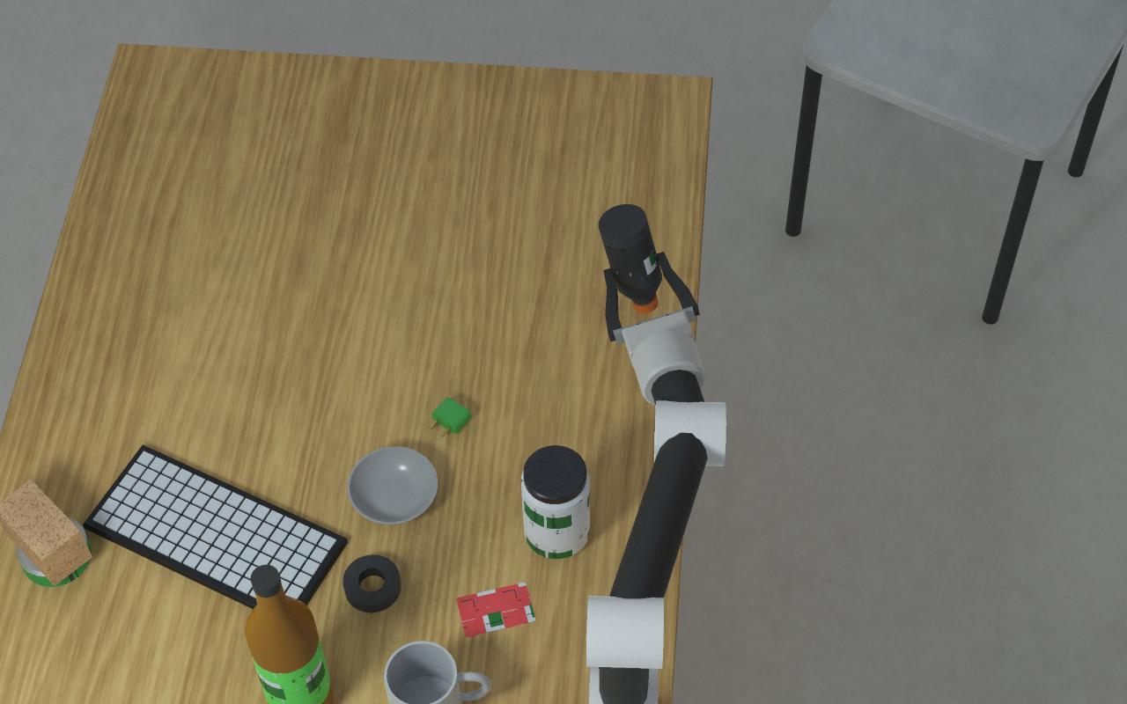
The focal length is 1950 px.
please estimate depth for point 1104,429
approximately 3.23 metres
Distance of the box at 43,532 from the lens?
approximately 2.29 metres
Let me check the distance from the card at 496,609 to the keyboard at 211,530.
approximately 0.36 metres
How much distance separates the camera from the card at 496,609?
approximately 2.33 metres
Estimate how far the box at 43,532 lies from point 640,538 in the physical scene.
approximately 0.76 metres
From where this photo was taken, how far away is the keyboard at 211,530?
approximately 2.38 metres
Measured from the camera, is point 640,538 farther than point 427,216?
no
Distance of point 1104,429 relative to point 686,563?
approximately 0.74 metres
